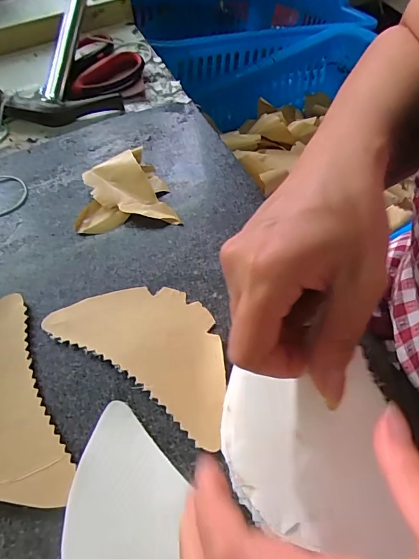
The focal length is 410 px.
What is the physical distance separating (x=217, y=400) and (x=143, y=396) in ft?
0.160

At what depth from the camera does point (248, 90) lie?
2.294ft

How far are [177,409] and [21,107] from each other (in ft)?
1.216

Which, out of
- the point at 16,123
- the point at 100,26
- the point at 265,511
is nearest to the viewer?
the point at 265,511

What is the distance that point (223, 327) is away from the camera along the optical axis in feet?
0.968

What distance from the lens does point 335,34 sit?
70.7 centimetres

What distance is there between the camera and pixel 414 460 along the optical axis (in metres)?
0.165

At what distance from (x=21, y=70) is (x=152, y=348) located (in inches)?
17.74

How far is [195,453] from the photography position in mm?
251

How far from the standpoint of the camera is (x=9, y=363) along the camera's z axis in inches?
10.90

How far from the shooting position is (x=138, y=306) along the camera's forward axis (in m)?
0.303

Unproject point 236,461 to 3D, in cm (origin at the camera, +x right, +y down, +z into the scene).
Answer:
(1.5, 10.4, 23.4)

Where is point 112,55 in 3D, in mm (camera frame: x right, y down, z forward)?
(-121, -278, 506)

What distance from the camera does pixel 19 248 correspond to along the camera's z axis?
340mm

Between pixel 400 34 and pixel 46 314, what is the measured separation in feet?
1.113

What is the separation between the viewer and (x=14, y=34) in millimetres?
539

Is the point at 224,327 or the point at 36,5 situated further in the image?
the point at 36,5

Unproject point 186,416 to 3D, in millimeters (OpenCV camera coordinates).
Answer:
(-14, 87, 259)

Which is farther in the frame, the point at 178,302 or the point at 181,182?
the point at 181,182

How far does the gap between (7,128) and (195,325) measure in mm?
333

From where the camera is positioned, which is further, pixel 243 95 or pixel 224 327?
pixel 243 95

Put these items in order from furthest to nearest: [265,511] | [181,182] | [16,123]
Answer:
[16,123] > [181,182] > [265,511]

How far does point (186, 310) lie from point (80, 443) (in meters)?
0.113
